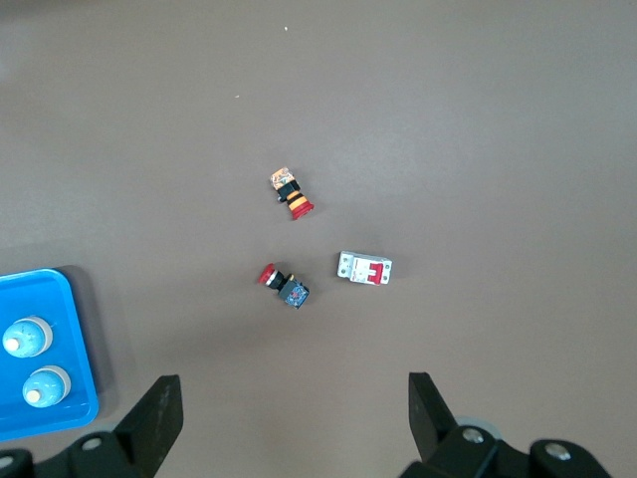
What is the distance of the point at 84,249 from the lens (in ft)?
2.041

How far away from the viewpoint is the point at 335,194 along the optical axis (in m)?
0.615

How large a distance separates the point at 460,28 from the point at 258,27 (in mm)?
312

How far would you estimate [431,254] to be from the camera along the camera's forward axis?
624 mm

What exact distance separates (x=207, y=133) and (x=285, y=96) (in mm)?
136

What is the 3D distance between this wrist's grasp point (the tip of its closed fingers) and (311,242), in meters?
0.462

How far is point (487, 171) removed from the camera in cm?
61.1

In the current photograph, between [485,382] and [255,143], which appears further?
[485,382]

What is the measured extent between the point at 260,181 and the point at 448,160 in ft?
0.985

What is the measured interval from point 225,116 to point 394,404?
54.9 centimetres

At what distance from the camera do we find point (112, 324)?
63.5 centimetres

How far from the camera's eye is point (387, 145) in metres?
0.607

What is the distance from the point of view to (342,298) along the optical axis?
2.072ft

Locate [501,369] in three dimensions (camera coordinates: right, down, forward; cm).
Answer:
(30.4, 21.8, 64.4)

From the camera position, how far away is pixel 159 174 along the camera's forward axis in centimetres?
61.1

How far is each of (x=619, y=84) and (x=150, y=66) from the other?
0.733 metres

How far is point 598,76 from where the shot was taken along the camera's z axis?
597mm

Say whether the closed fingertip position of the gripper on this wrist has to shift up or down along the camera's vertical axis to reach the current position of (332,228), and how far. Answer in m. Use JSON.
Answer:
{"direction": "up", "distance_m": 0.079}

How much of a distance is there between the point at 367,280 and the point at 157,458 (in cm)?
45.5

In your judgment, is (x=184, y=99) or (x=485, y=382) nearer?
(x=184, y=99)

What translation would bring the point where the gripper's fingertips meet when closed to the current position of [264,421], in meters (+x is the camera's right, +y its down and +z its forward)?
(-0.085, 0.248, 0.488)

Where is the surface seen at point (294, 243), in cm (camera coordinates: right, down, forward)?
(-4.3, 0.5, 62.2)

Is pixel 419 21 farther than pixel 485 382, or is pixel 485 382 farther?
pixel 485 382

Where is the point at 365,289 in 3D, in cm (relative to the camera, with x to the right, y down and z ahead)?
(7.4, 7.9, 63.0)

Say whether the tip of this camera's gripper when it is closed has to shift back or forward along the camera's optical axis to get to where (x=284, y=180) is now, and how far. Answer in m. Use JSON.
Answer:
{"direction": "forward", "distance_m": 0.423}
